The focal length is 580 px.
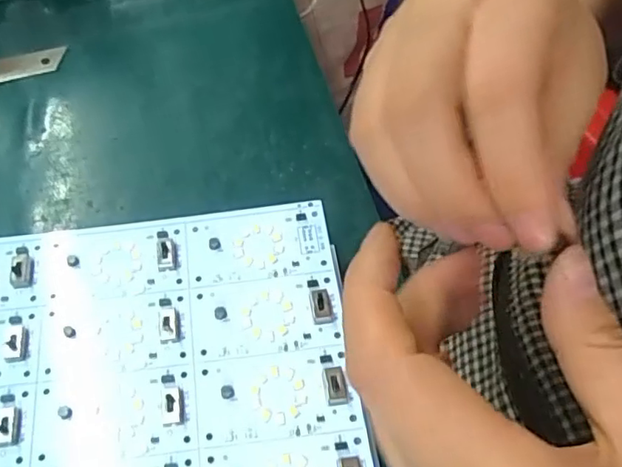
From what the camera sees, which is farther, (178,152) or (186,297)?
(178,152)

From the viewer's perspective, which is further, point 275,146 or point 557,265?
point 275,146

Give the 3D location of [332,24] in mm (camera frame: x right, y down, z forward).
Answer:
(26, -270, 767)

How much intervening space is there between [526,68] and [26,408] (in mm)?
198

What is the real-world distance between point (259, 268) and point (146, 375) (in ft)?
0.20

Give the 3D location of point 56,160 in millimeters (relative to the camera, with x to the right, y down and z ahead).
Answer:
(-137, -39, 303)

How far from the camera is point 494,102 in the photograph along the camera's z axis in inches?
5.89

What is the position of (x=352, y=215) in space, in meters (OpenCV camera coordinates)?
(0.020, -0.009, 0.291)

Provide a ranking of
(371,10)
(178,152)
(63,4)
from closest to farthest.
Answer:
(178,152), (63,4), (371,10)

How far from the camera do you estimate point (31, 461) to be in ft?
0.64

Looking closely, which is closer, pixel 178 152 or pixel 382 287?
pixel 382 287

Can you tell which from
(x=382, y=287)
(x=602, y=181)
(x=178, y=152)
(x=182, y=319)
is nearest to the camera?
(x=382, y=287)

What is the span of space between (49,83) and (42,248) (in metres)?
0.14

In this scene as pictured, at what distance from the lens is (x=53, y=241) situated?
241mm

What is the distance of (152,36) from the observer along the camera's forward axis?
0.35 meters

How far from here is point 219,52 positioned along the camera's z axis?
0.35 meters

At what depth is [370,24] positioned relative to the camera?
86.0cm

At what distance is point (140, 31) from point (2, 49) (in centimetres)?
8.4

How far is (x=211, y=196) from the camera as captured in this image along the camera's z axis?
30.1cm

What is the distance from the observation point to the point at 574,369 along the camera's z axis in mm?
143

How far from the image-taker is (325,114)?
0.33 m

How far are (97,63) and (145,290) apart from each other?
17.6 centimetres

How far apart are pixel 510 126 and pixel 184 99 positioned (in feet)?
0.74
